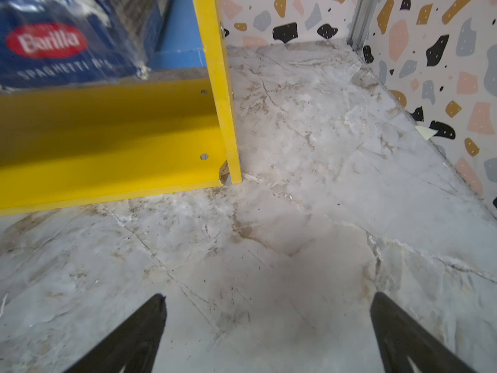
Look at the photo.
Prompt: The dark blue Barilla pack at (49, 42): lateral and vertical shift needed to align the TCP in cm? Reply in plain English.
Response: Shift it 8.9 cm left and 9.8 cm up.

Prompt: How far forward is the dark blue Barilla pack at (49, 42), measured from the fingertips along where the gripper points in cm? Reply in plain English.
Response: Approximately 4.1 cm.

